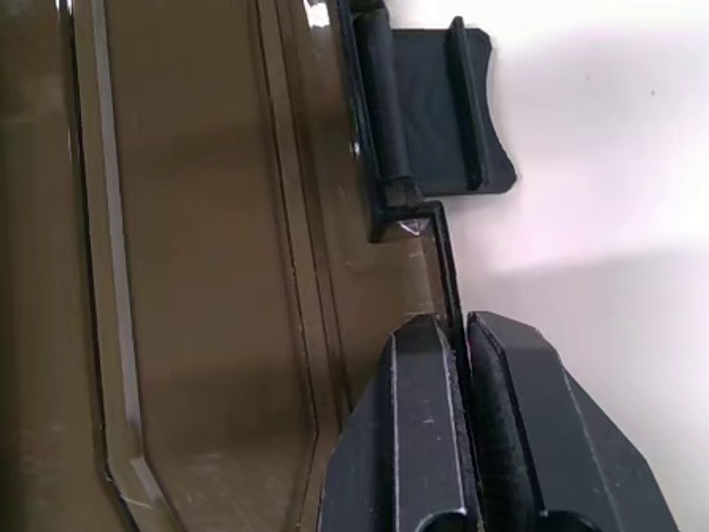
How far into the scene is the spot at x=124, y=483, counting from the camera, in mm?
97 mm

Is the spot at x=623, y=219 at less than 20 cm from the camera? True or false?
true

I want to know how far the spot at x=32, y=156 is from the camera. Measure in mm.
111 mm

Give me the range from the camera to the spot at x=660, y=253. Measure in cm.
12.2 cm

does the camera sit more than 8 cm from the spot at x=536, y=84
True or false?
true

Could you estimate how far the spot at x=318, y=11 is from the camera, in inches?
4.7 in

